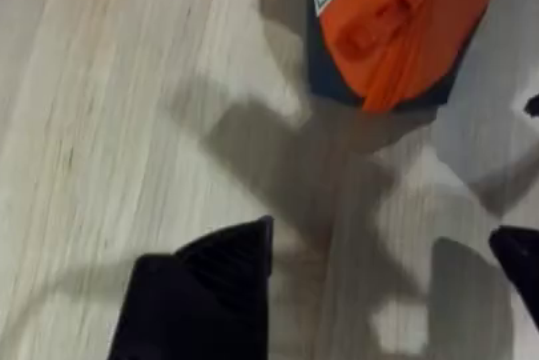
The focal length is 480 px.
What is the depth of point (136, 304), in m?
0.147
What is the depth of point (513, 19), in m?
0.292
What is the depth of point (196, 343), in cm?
13.5
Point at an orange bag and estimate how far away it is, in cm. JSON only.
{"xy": [393, 16], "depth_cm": 19.8}
